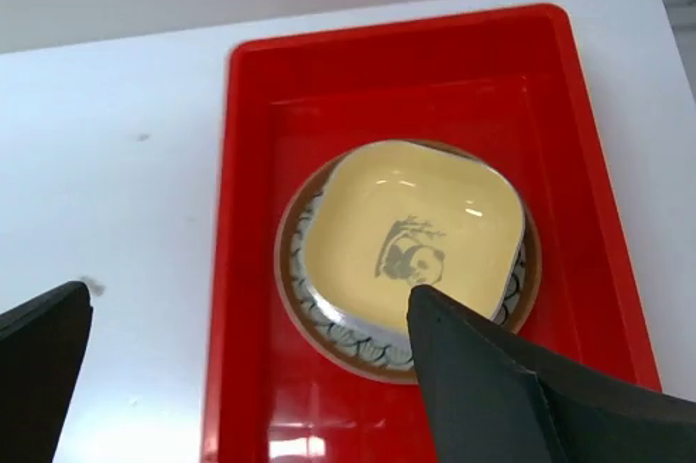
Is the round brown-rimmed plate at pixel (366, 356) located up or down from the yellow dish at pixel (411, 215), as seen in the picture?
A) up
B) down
B)
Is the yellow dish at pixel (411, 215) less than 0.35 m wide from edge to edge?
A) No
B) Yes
B)
